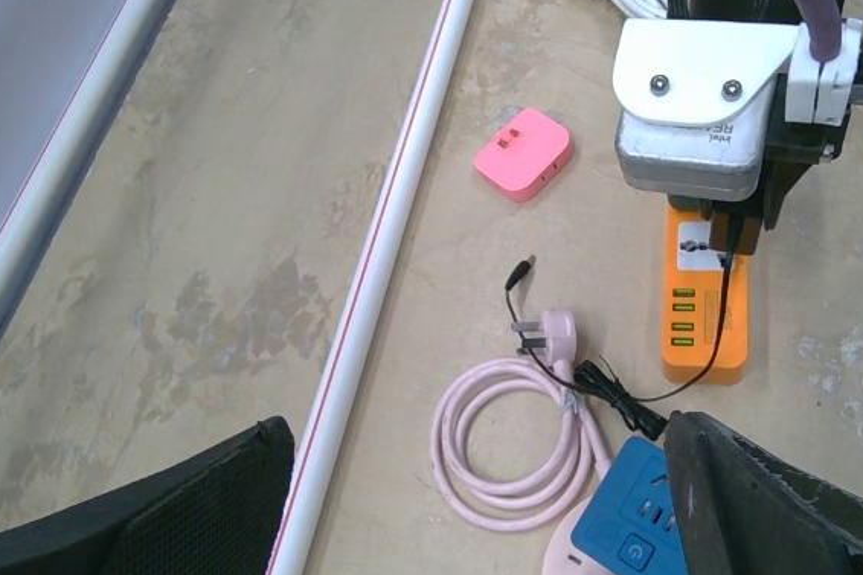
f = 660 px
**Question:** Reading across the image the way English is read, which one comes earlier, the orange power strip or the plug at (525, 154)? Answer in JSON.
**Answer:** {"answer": "the plug"}

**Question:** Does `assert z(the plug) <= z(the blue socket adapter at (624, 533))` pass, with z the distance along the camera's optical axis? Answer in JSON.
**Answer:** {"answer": "no"}

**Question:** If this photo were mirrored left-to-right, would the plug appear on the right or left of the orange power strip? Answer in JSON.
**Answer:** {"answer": "right"}

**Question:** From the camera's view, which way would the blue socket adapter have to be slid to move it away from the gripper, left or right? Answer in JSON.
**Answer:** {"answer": "right"}

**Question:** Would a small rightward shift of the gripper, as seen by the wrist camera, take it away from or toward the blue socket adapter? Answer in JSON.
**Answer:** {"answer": "toward"}

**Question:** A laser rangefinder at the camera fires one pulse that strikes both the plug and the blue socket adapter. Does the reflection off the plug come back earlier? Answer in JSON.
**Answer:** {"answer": "no"}

